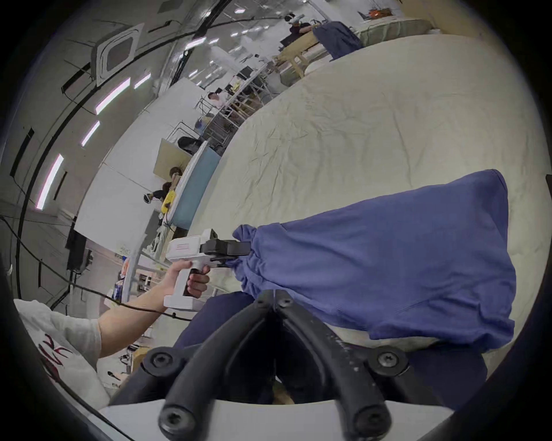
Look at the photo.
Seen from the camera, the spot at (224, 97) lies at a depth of 321 cm.
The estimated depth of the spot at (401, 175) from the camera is 20 cm.
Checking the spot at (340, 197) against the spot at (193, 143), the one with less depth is the spot at (340, 197).
